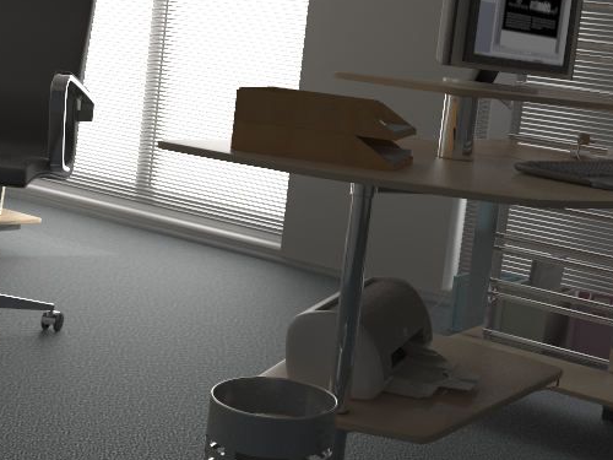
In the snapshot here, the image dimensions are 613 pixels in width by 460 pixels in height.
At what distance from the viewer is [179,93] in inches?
201

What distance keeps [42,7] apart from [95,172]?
2272mm

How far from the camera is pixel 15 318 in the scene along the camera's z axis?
3.47 metres

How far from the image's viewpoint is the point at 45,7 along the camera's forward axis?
3399 mm

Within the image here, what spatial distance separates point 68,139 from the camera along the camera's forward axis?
3392 millimetres

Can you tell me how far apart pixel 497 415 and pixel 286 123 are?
133 cm

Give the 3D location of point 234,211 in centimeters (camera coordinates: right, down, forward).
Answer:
(-32, -8, 495)

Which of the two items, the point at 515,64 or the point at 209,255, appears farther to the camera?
the point at 209,255

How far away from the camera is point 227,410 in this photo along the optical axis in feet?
5.68

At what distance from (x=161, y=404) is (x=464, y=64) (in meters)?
1.14

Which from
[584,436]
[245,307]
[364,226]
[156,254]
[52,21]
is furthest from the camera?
[156,254]

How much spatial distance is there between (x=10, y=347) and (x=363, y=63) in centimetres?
192

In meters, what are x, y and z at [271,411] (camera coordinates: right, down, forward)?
(-0.06, 0.31, 1.91)

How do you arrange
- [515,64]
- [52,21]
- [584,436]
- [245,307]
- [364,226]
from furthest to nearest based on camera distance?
[245,307]
[52,21]
[584,436]
[515,64]
[364,226]

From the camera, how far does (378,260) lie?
4.45 m

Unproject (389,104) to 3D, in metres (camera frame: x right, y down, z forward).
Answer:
(0.33, -0.51, 4.36)

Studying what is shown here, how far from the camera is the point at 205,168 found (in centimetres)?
504

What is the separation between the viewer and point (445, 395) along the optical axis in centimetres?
218

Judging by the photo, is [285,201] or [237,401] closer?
[237,401]

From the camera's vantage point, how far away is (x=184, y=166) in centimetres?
527

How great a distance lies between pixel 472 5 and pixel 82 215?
3245mm

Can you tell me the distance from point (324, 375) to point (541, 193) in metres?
0.55

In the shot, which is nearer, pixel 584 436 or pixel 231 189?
pixel 584 436
